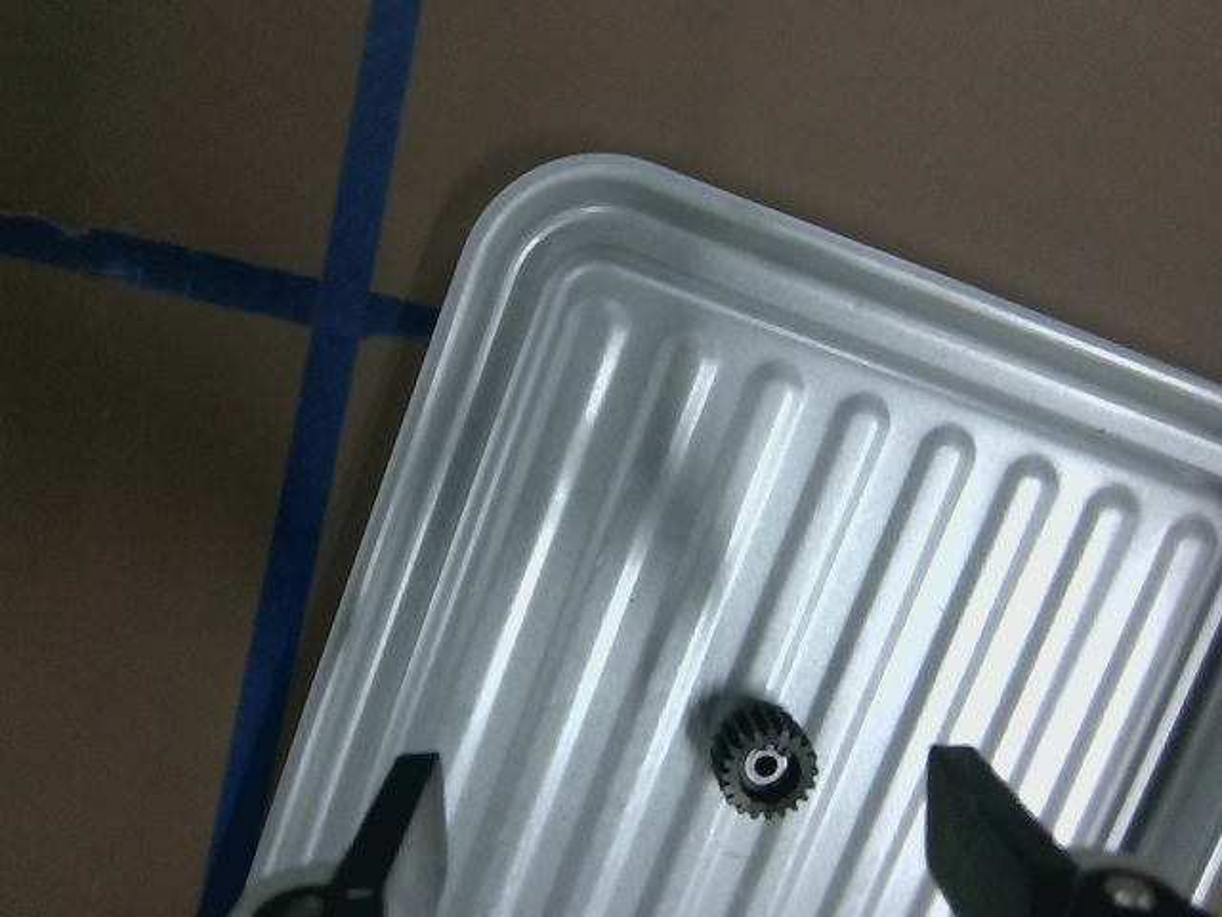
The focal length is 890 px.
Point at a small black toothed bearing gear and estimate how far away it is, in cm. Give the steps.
Pixel: (766, 765)
Endpoints: (737, 710), (788, 810)
Span in pixels = √((788 - 737)² + (810 - 710)²) = 112 px
Physical span ≈ 2.3 cm
Depth = focal length × physical span / span in pixels = 890 × 2.3 / 112 = 18.3 cm
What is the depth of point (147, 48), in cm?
17.5
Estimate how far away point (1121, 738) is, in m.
0.205
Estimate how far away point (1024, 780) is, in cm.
20.5
